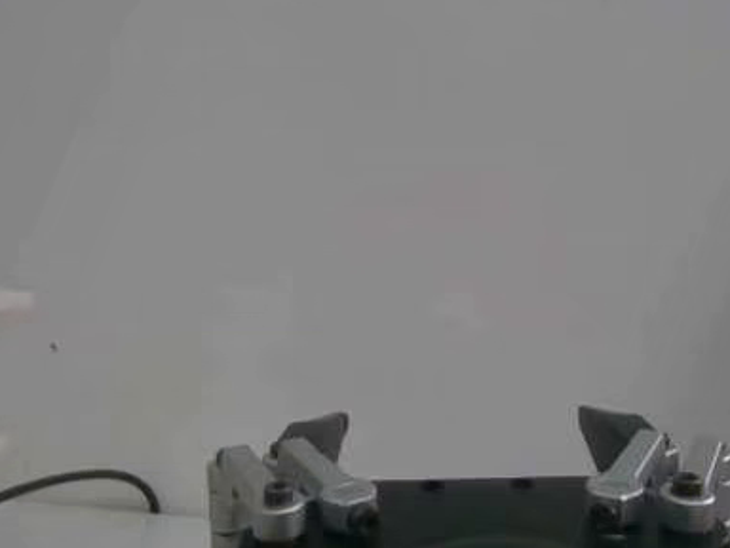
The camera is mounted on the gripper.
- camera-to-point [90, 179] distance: 54 centimetres
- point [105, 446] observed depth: 55 centimetres
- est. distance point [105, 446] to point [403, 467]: 25 centimetres
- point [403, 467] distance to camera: 54 centimetres
